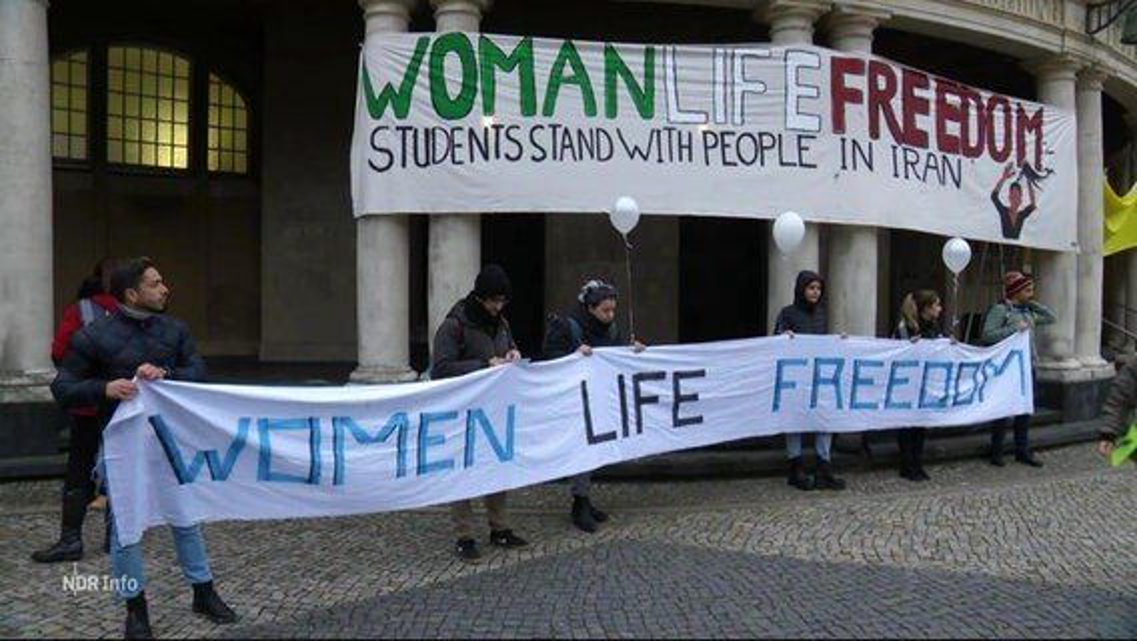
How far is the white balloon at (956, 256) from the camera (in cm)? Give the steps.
Edge pixels: (956, 237), (956, 274)
Physical size ≈ 38.4 cm
Apparent size = 274 - 237 = 37 px
Focal length ≈ 960 px
Depth = focal length * physical size / apparent size = 960 * 38.4 / 37 = 996.3 cm
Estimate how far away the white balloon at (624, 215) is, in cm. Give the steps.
Edge pixels: (624, 195), (624, 235)
Physical size ≈ 36.2 cm
Apparent size = 235 - 195 = 40 px
Depth = focal length * physical size / apparent size = 960 * 36.2 / 40 = 868.8 cm
